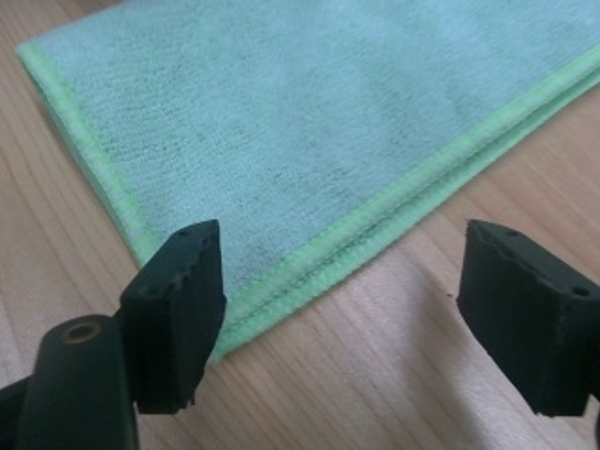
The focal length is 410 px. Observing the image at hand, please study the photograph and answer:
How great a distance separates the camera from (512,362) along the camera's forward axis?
75 mm

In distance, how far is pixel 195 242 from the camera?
0.08m

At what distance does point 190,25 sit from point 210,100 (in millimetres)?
32

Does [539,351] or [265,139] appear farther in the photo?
[265,139]

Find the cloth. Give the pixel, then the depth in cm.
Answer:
(314, 141), 13.0 cm

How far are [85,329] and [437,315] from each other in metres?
0.09

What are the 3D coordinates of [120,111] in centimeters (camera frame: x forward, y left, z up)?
(12.9, 5.6, 3.6)

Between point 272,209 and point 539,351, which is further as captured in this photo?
point 272,209

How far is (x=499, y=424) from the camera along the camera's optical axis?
103 millimetres

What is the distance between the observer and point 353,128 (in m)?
0.13

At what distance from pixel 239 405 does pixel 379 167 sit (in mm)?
79

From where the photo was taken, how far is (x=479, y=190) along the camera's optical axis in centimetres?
13.0

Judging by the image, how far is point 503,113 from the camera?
0.13 m

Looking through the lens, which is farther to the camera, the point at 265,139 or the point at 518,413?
the point at 265,139

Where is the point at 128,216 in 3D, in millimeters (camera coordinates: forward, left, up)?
(120, 50, 2)

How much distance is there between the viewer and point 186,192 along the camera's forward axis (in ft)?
0.41

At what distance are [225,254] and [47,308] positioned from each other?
0.176 ft

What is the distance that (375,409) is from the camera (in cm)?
10.5
